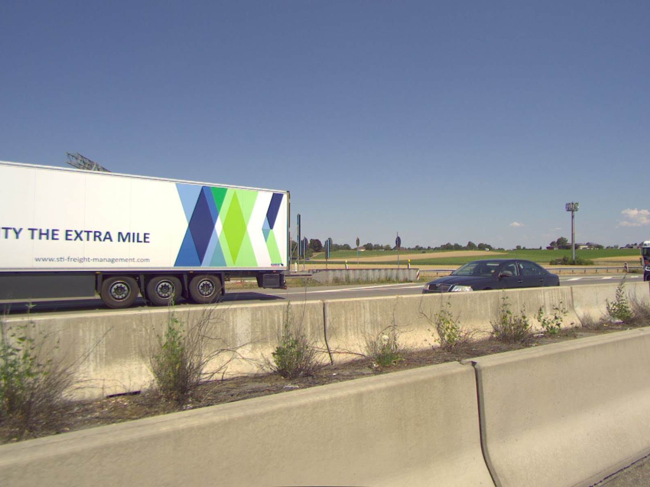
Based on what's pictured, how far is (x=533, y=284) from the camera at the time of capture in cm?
778

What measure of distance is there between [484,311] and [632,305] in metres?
4.12

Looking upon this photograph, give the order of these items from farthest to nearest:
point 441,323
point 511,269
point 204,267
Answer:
point 204,267 > point 511,269 > point 441,323

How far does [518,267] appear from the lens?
10.7 meters

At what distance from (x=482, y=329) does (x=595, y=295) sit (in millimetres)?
4115

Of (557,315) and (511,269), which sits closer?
(557,315)

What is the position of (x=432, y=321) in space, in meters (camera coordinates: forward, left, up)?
(6.31, -1.69, -1.19)

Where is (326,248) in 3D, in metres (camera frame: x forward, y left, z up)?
(35.88, -0.06, -0.40)

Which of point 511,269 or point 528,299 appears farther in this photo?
point 511,269

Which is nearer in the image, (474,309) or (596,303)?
(474,309)

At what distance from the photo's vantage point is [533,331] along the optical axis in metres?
7.16

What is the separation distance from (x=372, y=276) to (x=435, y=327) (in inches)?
791

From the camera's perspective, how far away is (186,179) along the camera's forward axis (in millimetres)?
13300

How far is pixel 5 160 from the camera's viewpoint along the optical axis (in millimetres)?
10840

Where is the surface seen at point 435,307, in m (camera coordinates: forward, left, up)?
(6.40, -1.77, -0.98)

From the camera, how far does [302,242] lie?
50.5 ft

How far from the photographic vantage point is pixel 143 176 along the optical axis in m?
12.6

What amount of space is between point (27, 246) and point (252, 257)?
659 centimetres

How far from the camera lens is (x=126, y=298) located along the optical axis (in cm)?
1409

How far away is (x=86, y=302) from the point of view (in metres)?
13.4

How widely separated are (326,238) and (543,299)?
28.4 meters

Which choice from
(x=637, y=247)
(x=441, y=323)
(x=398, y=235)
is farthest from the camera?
(x=637, y=247)

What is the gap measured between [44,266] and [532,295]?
40.9 ft
